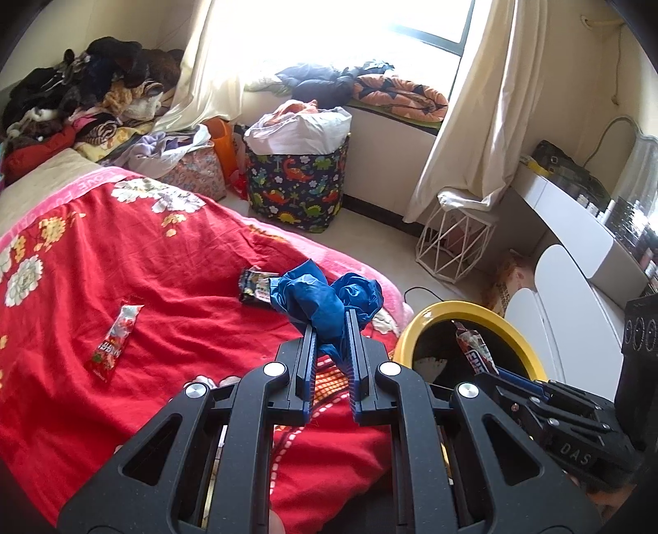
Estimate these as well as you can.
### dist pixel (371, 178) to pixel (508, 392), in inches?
approx. 57.1 inches

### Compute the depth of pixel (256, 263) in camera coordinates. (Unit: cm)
approx. 32.2 centimetres

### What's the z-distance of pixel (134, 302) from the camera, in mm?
approx. 224 millimetres

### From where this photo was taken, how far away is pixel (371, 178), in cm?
approx. 143.3 centimetres

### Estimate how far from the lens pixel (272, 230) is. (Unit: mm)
approx. 429 millimetres

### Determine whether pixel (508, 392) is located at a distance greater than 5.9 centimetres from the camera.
yes

